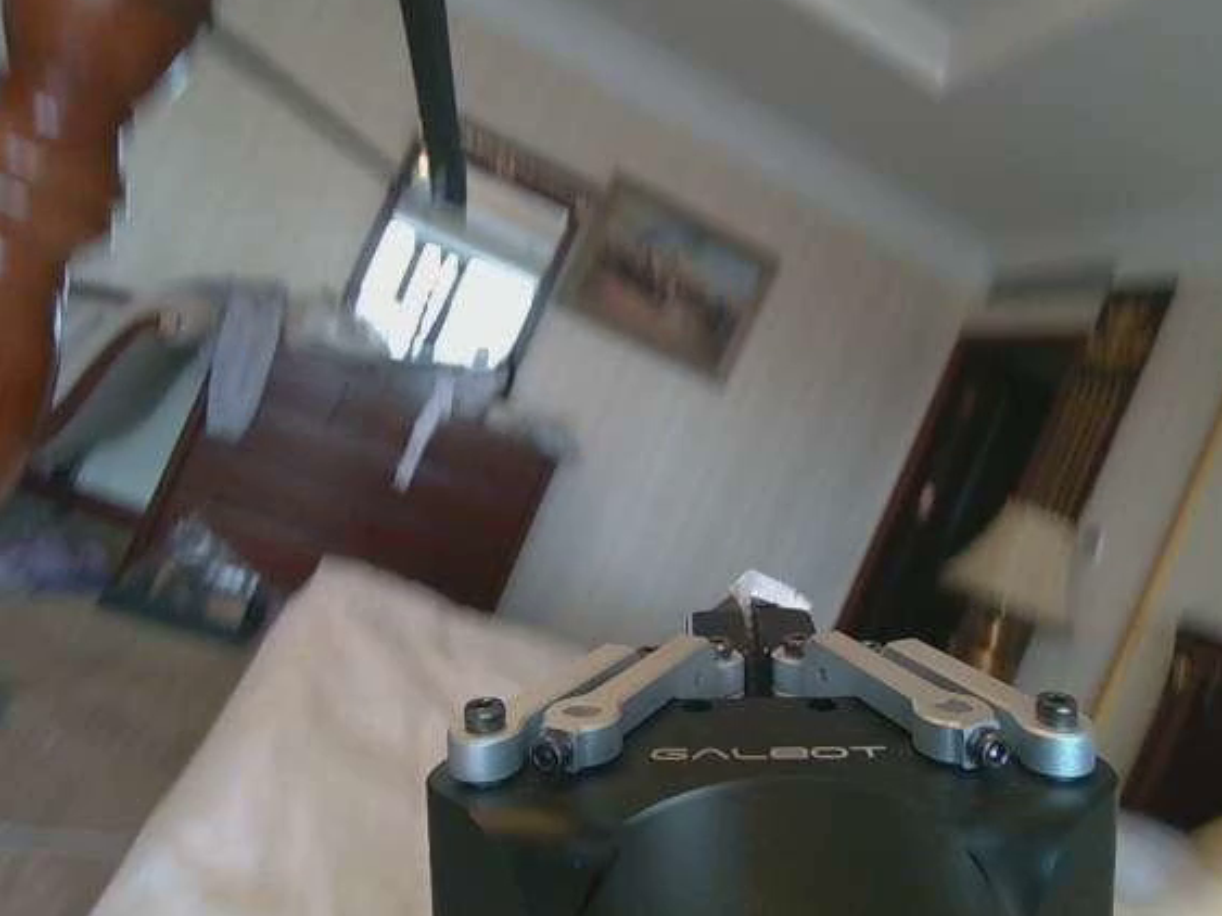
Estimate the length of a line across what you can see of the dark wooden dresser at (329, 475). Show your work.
Actual span ≈ 114.4 cm
Opposite edges: (180, 442), (529, 520)
Span in pixels = √((529 - 180)² + (520 - 442)²) = 358 px
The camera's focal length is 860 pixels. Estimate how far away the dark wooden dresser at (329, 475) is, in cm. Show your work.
Distance from the camera = focal length × actual span / span in pixels = 860 × 114.4 / 358 = 274.8 cm
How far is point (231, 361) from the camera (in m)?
2.681
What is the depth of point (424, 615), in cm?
147.7
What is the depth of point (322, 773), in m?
0.861
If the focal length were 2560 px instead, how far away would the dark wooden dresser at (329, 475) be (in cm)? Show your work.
Distance from the camera = focal length × actual span / span in pixels = 2560 × 114.4 / 358 = 818.1 cm
